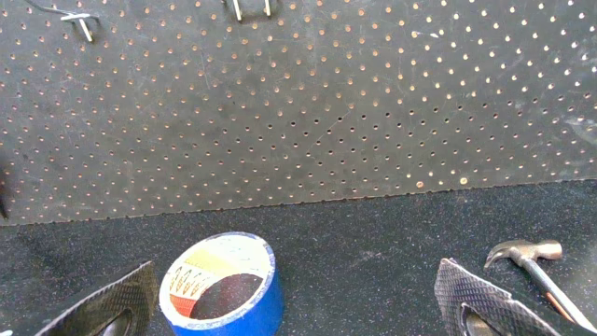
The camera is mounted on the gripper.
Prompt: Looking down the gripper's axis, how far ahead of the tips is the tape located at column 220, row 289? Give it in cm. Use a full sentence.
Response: For the fingertips to be even with the tape located at column 220, row 289, the arm must advance 12.0cm.

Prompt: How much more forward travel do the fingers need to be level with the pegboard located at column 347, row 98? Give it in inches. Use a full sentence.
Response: Ignoring sideways offset, the pegboard located at column 347, row 98 is ahead of the fingertips along the gripper's axis by 10.0in.

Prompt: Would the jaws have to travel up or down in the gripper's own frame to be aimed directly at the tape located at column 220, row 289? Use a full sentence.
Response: To aim directly at the tape located at column 220, row 289, the end effector must shift, in its own frame, down.

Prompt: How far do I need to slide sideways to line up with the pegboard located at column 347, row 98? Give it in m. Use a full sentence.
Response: The lateral offset of the pegboard located at column 347, row 98 from the gripper fingertips is 0.049m to the right.

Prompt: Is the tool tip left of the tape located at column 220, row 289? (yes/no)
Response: No

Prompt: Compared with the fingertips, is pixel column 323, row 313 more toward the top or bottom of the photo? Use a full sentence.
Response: Pixel column 323, row 313 is nearer the bottom of the photo than the fingertips.

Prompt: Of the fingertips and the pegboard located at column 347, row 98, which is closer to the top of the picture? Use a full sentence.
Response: The pegboard located at column 347, row 98 is nearer the top of the picture than the fingertips.

